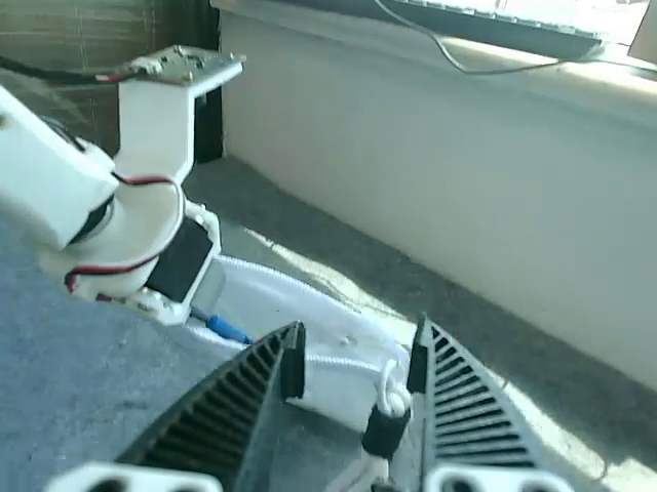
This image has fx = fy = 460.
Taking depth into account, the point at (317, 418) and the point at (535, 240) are 27.8 cm apart.
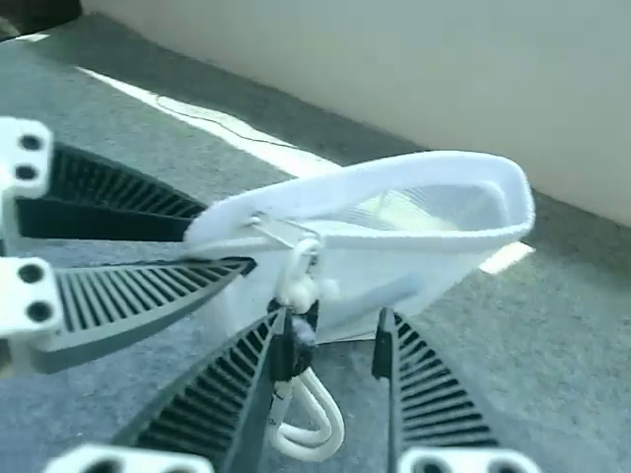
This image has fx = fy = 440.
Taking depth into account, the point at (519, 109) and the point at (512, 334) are 24.2 cm apart.
